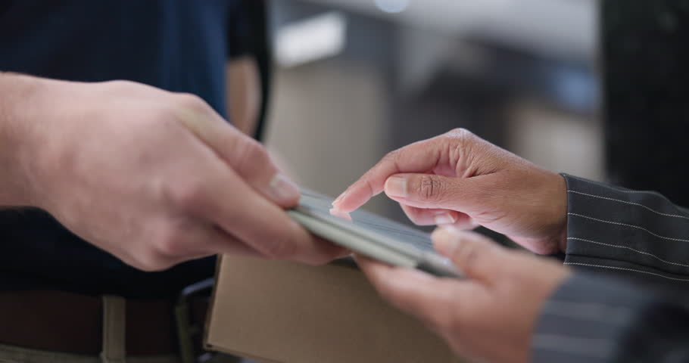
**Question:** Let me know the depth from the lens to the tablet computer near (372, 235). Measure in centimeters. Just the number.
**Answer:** 53.3

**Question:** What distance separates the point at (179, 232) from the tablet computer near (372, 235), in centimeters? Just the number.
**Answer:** 15.7

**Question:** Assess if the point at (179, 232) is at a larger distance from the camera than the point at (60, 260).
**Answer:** No

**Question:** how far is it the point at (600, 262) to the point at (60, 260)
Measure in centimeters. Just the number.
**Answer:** 64.9

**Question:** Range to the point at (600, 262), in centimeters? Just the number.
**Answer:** 78.7

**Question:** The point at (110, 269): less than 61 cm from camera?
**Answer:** No

